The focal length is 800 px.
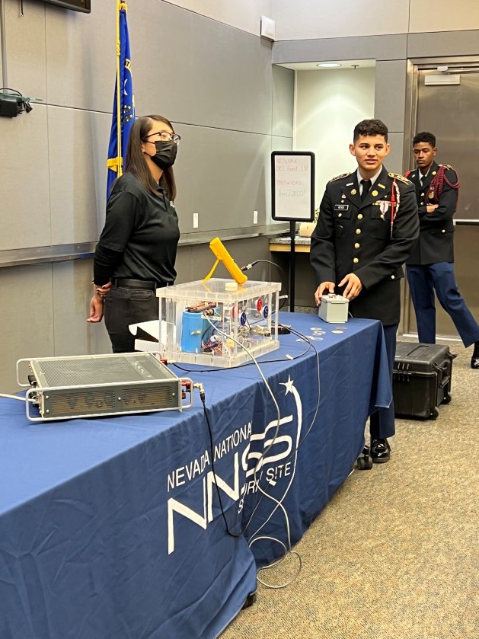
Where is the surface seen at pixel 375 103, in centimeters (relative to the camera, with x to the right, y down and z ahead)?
(113, -180, 668)

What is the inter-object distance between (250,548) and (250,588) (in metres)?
0.18

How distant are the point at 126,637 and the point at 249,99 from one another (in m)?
5.40

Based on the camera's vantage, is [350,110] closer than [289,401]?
No

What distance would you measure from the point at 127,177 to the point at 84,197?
1.42 m

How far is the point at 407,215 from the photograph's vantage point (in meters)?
3.66

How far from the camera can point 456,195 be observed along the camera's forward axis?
5.65 metres

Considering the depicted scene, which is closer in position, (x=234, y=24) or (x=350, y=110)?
(x=234, y=24)

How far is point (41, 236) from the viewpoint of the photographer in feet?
14.1

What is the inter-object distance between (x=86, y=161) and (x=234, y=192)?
2.02 m

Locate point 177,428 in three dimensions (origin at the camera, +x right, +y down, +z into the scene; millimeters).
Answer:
(-156, 272, 1999)

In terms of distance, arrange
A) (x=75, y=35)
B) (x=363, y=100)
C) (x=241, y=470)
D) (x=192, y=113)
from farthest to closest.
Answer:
(x=363, y=100)
(x=192, y=113)
(x=75, y=35)
(x=241, y=470)

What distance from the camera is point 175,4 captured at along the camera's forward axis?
5.42 metres

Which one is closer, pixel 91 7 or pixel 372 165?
pixel 372 165

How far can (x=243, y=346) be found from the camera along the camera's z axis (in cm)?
262

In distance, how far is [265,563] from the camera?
9.08ft

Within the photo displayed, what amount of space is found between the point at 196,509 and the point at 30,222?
2.50 m

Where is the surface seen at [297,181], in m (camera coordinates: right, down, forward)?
(0.45, -1.07, 6.20)

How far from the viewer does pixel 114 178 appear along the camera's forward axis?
15.1ft

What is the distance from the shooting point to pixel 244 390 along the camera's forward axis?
93.5 inches

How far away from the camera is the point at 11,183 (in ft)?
13.3

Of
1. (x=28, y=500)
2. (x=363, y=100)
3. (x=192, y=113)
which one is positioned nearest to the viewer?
(x=28, y=500)

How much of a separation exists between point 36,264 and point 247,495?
7.22 ft
